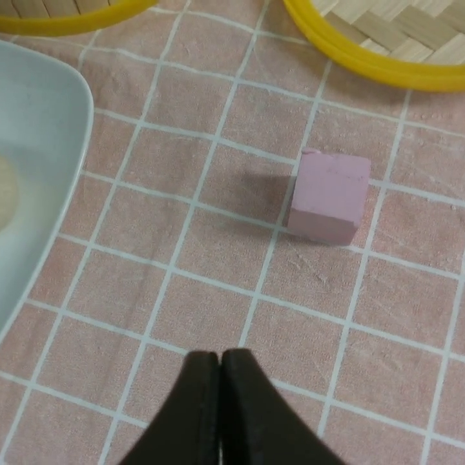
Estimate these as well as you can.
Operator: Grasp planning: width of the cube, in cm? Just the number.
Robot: 3.4
